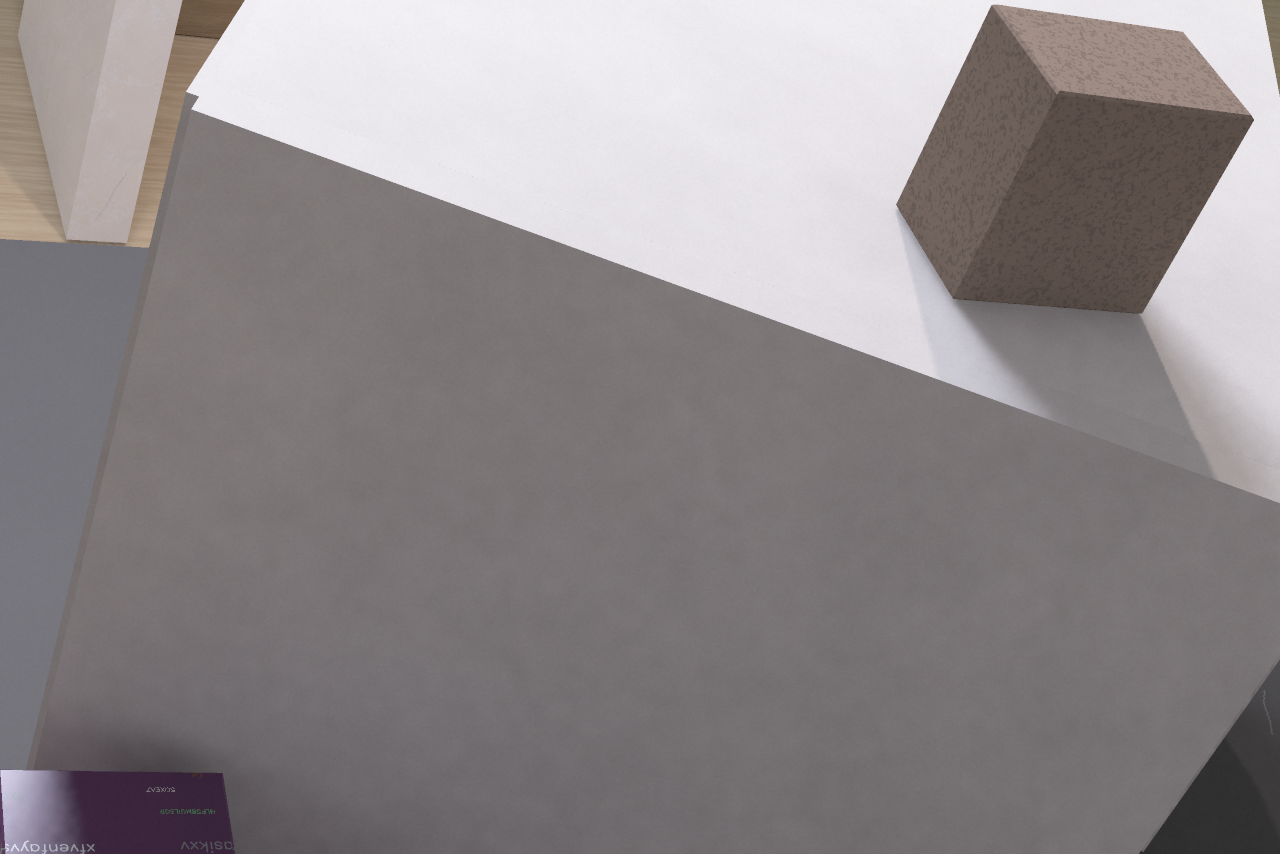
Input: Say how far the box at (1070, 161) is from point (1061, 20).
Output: approx 4 cm
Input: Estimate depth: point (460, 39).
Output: Roughly 61 cm from the viewpoint.
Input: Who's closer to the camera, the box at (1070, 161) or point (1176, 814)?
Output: The box at (1070, 161).
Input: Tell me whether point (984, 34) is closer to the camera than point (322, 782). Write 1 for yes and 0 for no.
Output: 1
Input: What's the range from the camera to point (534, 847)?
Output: Approximately 68 cm.
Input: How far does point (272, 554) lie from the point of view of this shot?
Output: 62 cm or so.
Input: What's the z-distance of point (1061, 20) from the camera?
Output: Point (1061, 20) sits about 58 cm away.
